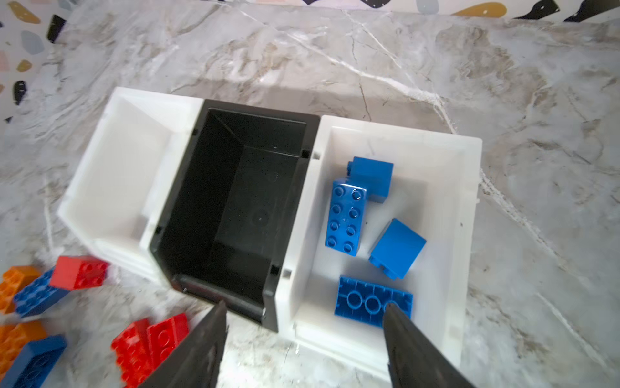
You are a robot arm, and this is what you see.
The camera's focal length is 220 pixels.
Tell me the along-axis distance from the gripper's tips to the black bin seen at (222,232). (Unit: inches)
5.9 in

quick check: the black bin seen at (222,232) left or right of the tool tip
Left

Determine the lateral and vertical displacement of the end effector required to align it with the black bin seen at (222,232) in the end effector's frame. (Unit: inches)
3.8 in to the left, then 2.7 in down

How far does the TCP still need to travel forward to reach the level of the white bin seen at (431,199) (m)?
0.118 m

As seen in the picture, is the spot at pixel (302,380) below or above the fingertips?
Below

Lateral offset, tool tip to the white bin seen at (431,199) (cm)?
12.3 cm to the right

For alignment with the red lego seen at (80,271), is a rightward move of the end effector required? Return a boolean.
False

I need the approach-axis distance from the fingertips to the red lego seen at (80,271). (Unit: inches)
5.2 in

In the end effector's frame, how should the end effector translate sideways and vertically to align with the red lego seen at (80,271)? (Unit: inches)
10.4 in to the left, then 4.2 in down

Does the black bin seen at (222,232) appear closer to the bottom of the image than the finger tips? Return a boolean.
False

